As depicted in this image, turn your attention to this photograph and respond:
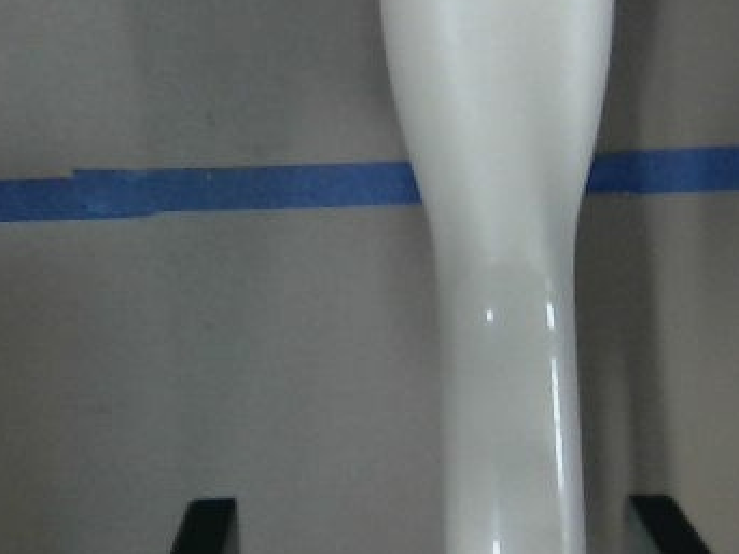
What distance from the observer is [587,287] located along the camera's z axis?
9.05 inches

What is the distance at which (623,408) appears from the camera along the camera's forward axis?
0.24 meters

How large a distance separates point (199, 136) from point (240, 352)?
5.2 centimetres

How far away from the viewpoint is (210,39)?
212 millimetres

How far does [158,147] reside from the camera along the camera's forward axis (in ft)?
0.72

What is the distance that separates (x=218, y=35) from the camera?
8.32 inches

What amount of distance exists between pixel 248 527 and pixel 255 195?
8.5 centimetres

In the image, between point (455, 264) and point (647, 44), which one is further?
point (647, 44)

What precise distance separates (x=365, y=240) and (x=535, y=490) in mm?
78

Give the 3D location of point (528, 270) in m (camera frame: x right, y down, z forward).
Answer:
(0.026, -0.001, 0.163)

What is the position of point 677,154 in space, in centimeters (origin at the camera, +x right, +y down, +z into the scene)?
(6.8, -2.7, 21.9)

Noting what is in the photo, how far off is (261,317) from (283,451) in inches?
1.37

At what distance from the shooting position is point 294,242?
0.23 m

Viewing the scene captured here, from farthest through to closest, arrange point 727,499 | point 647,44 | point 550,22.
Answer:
point 727,499 > point 647,44 > point 550,22

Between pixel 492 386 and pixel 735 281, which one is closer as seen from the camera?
pixel 492 386

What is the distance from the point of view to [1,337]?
0.777 feet

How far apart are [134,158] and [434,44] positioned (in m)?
0.09

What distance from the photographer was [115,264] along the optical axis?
23.0 centimetres

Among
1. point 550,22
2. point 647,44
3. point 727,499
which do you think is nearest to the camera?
point 550,22

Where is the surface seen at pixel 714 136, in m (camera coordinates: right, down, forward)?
(0.075, -0.031, 0.217)

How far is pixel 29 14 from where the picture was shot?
0.21 metres

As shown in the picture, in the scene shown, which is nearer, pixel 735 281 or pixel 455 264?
pixel 455 264
